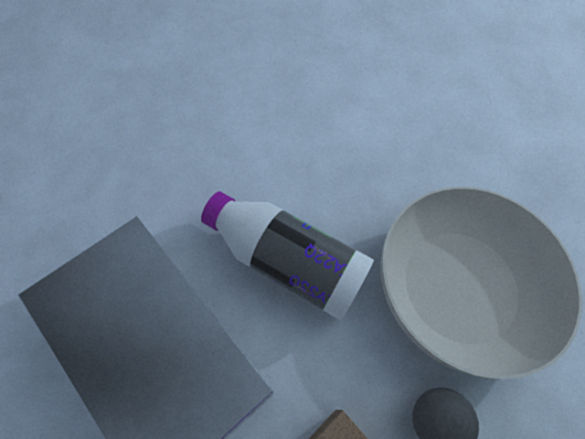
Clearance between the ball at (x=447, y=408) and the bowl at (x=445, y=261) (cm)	1.3 cm
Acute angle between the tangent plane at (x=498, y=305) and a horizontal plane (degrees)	0°
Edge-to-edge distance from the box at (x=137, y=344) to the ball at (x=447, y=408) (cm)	9.8 cm
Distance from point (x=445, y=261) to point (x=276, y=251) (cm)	15.0 cm
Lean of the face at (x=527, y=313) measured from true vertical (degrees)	60°
